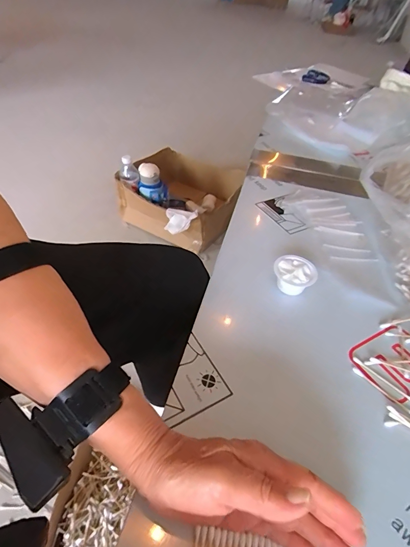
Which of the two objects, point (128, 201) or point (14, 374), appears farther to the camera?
point (128, 201)

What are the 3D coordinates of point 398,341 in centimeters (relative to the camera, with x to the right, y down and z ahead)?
(22.3, 7.8, 38.3)

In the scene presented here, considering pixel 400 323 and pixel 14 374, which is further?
pixel 400 323

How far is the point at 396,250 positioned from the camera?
474 mm

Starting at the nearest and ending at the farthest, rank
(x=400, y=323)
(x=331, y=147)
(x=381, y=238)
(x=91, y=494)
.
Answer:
(x=400, y=323) < (x=381, y=238) < (x=91, y=494) < (x=331, y=147)

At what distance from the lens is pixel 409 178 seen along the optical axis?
0.607 metres

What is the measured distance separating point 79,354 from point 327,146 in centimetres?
70.3

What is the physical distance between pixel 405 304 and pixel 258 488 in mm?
323

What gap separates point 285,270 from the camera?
1.366 ft

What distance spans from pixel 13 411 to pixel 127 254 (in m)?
0.219

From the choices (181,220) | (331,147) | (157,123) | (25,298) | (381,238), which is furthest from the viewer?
(157,123)

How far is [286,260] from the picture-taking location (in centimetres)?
42.8

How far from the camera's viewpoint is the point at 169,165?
1407 millimetres

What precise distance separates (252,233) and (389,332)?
0.236 metres

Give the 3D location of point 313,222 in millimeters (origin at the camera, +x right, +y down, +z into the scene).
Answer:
(174, -82, 534)

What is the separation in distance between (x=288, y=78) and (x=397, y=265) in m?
0.921

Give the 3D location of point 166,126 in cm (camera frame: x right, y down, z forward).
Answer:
(-22.5, -86.1, 194.8)

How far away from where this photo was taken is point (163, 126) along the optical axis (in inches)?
76.60

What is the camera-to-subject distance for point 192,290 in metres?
0.419

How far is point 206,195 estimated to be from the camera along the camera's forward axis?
1.352 meters

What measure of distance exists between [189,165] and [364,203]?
37.04 inches

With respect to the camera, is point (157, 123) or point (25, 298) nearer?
point (25, 298)

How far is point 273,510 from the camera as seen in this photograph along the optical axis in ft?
0.656
